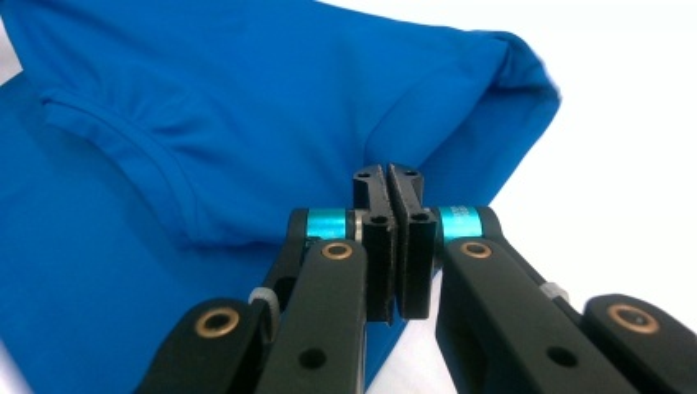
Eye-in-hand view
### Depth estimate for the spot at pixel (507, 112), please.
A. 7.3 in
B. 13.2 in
A

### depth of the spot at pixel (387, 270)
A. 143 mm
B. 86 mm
B

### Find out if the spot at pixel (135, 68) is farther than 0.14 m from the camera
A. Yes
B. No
A

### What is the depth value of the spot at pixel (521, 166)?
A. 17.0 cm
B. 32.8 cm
A

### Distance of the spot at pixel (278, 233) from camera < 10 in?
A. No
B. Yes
B

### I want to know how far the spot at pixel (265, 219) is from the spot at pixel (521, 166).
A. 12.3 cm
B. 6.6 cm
A

